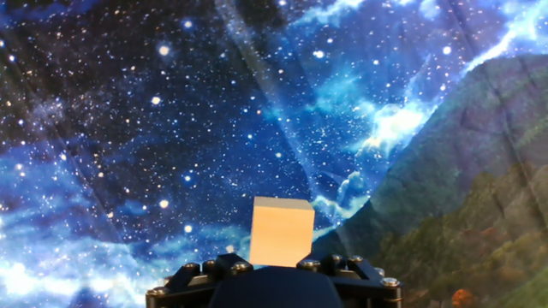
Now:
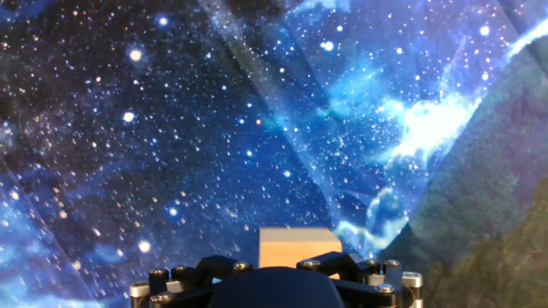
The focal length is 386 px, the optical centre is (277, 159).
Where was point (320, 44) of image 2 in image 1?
[313, 53]
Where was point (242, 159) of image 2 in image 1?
[244, 141]
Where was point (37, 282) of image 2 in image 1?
[78, 226]
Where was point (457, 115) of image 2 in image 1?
[416, 117]
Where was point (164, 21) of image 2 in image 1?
[189, 24]
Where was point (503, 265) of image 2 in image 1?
[441, 238]
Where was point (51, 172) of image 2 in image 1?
[92, 140]
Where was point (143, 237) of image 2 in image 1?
[163, 196]
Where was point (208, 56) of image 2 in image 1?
[222, 55]
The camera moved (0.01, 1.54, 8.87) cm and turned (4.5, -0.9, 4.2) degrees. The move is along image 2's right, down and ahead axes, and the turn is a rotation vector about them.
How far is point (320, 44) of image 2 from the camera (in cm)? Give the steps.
Match in image 1: (313, 53)
Lens distortion: small
Without the rotation = (313, 53) rotated by (-4.5, 0.9, -4.2) degrees = (312, 82)
Parallax in y = 82 - 44 = 38 px
Pixels from centre = 82 - 159 = -77 px
Depth = (focal length * move down - pixels from centre * move ahead) / parallax = (386 * 1.54 - (-77) * 8.87) / 38 = (594.44 - (-682.99)) / 38 = 1277.43 / 38 = 33.6 cm
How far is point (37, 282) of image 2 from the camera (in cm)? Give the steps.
Match in image 1: (78, 226)
Lens distortion: small
Without the rotation = (78, 226) rotated by (-4.5, 0.9, -4.2) degrees = (89, 271)
Parallax in x = 89 - 37 = 52 px
Pixels from centre = 89 - 277 = -188 px
Depth = (focal length * move right - pixels from centre * move ahead) / parallax = (386 * 0.01 - (-188) * 8.87) / 52 = (3.86 - (-1667.56)) / 52 = 1671.42 / 52 = 32.1 cm
